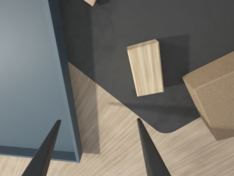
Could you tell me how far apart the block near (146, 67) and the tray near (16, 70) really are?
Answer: The tray near (16, 70) lies at a distance from the block near (146, 67) of about 5.2 in.
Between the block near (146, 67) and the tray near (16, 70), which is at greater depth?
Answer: Of the pair the block near (146, 67) and the tray near (16, 70), the one farther out is the tray.
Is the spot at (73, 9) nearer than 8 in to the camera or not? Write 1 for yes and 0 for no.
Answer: 1
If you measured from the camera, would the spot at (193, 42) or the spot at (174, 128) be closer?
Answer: Weighing the spot at (193, 42) against the spot at (174, 128) for camera distance, the nearer is the spot at (193, 42).
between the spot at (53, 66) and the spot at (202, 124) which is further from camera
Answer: Of the spot at (53, 66) and the spot at (202, 124), the camera is farther from the spot at (202, 124).
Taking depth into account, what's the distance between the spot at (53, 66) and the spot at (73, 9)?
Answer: Taking depth into account, the spot at (53, 66) and the spot at (73, 9) are 2.2 in apart.
